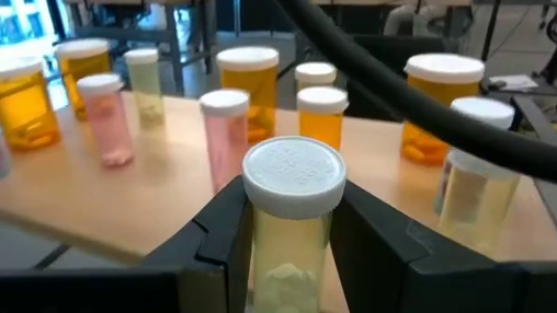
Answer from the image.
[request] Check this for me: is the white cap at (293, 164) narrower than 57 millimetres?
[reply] yes
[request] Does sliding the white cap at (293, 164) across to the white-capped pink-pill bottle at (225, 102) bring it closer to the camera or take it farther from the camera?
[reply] farther
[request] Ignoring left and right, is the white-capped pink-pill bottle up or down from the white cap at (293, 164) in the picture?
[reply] up
